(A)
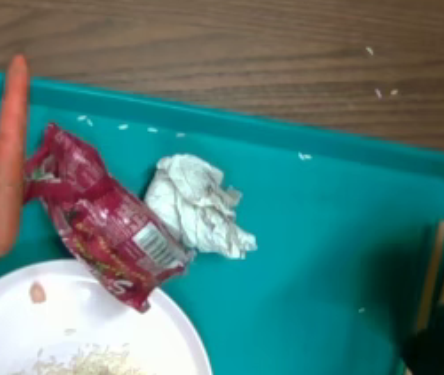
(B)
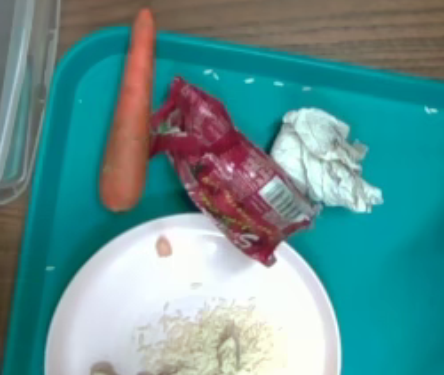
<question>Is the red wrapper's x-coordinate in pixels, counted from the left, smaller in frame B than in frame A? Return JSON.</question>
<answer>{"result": "no"}</answer>
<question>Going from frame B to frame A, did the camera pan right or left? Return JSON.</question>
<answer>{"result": "right"}</answer>
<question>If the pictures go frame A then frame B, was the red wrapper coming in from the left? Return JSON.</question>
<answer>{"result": "yes"}</answer>
